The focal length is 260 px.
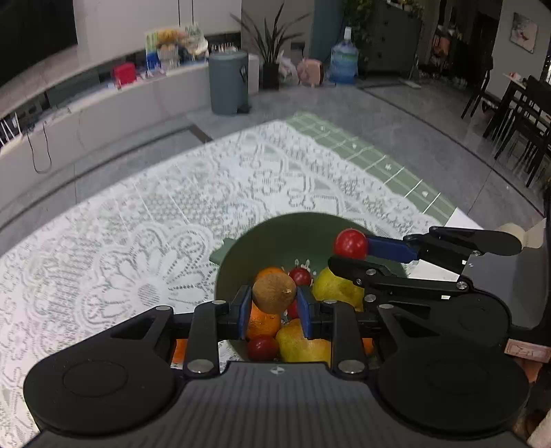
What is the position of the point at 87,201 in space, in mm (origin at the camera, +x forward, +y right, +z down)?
(405, -373, -56)

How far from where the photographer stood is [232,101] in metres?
1.460

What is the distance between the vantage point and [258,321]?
0.247m

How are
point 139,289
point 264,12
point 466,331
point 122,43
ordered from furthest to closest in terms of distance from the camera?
point 264,12 > point 122,43 > point 139,289 > point 466,331

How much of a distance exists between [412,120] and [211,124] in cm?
152.8

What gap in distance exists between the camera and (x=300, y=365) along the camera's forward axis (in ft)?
0.203

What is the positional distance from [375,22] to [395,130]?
144.1 centimetres

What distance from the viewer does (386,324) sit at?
0.082 m

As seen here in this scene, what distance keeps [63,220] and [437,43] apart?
5.341 meters

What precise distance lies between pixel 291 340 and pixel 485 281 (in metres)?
0.176

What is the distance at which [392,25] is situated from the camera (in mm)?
1931

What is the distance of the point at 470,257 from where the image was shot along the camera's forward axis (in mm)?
135

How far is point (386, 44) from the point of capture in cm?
210.0

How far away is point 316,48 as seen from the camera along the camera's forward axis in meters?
2.036

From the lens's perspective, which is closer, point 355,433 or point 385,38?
point 355,433

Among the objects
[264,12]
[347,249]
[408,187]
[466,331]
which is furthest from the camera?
[264,12]

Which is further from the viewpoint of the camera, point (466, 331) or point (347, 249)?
point (347, 249)

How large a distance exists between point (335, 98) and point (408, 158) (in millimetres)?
853

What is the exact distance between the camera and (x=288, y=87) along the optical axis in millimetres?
1922

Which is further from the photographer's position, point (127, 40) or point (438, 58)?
point (438, 58)

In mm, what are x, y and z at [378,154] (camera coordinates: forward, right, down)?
(541, 234, -174)

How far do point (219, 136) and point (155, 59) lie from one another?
79.2cm

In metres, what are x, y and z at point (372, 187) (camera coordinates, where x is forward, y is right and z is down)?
(0.461, 0.182, -0.080)
